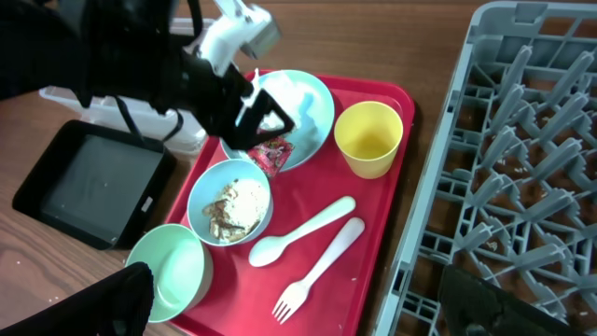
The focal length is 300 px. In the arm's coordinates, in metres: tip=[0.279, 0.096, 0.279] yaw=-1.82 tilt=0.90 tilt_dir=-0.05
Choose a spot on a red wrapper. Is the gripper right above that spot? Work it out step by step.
Red wrapper: at (270, 153)
Where the gripper would land: (354, 302)
Offset right in the image ~ -0.100 m
Offset up in the image ~ 0.188 m
Image right, in the arm's axes = (cos(yaw), sin(yaw)) = (cos(-1.82), sin(-1.82)) = (-0.247, -0.969)
Image up, in the arm's axes = (-sin(yaw), cos(yaw)) = (0.969, -0.247)
Move = offset right * image right + offset up * image up = -0.100 * (-0.247, -0.969) + 0.188 * (0.969, -0.247) = (0.207, 0.050) m
New position = tip + move = (0.279, 0.096) + (0.207, 0.050) = (0.486, 0.146) m
Length of the move = sqrt(0.207**2 + 0.050**2) = 0.213 m
Lined up (within 0.02 m)? 0.213 >= 0.02, so no
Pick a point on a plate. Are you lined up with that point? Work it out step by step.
Plate: at (308, 138)
Where the gripper would land: (354, 302)
Offset right in the image ~ -0.053 m
Offset up in the image ~ 0.225 m
Image right, in the arm's axes = (cos(yaw), sin(yaw)) = (cos(-1.82), sin(-1.82)) = (-0.247, -0.969)
Image up, in the arm's axes = (-sin(yaw), cos(yaw)) = (0.969, -0.247)
Move = offset right * image right + offset up * image up = -0.053 * (-0.247, -0.969) + 0.225 * (0.969, -0.247) = (0.231, -0.004) m
New position = tip + move = (0.279, 0.096) + (0.231, -0.004) = (0.510, 0.092) m
Length of the move = sqrt(0.231**2 + (-0.004)**2) = 0.231 m
Lined up (within 0.02 m)? 0.231 >= 0.02, so no
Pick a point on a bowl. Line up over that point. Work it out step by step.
Bowl: at (171, 248)
Where the gripper would land: (354, 302)
Offset right in the image ~ -0.254 m
Offset up in the image ~ 0.069 m
Image right, in the arm's axes = (cos(yaw), sin(yaw)) = (cos(-1.82), sin(-1.82)) = (-0.247, -0.969)
Image up, in the arm's axes = (-sin(yaw), cos(yaw)) = (0.969, -0.247)
Move = offset right * image right + offset up * image up = -0.254 * (-0.247, -0.969) + 0.069 * (0.969, -0.247) = (0.130, 0.229) m
New position = tip + move = (0.279, 0.096) + (0.130, 0.229) = (0.409, 0.325) m
Length of the move = sqrt(0.130**2 + 0.229**2) = 0.263 m
Lined up already (within 0.02 m)? 0.263 >= 0.02, so no
